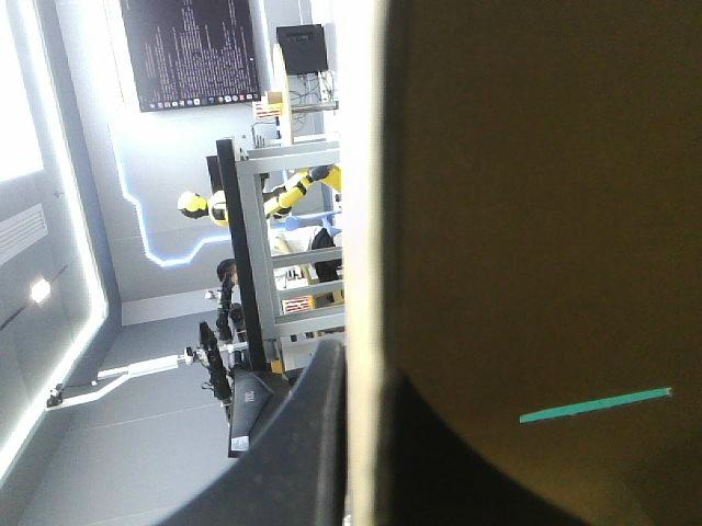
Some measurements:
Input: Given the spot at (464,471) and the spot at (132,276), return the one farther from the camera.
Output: When the spot at (464,471) and the spot at (132,276) are compared by camera distance, the farther is the spot at (132,276).
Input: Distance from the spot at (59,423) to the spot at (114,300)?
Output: Measured in 3D, the distance from the spot at (114,300) to the spot at (59,423) is 4.1 feet.
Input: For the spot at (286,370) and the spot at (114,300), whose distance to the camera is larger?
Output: Of the spot at (286,370) and the spot at (114,300), the one with the larger depth is the spot at (114,300).
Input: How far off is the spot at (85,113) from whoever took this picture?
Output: From where the picture was taken, the spot at (85,113) is about 13.7 feet away.
